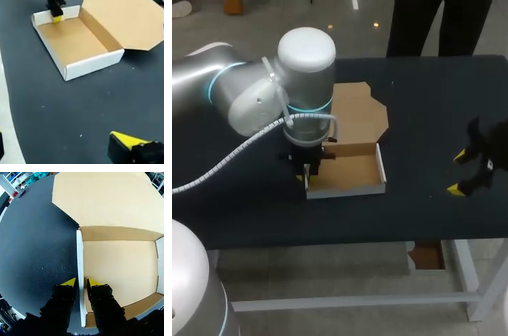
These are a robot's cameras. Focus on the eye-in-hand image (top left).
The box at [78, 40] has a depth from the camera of 14.7 in.
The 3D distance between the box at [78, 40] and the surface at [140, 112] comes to 8.9 in.
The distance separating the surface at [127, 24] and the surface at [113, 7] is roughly 2.8 in.
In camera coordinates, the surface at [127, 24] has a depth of 13.3 in.
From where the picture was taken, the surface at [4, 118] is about 37.4 in away.
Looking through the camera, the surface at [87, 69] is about 12.1 in away.
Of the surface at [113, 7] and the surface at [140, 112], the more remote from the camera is the surface at [113, 7].
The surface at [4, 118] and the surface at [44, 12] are 33.9 in apart.
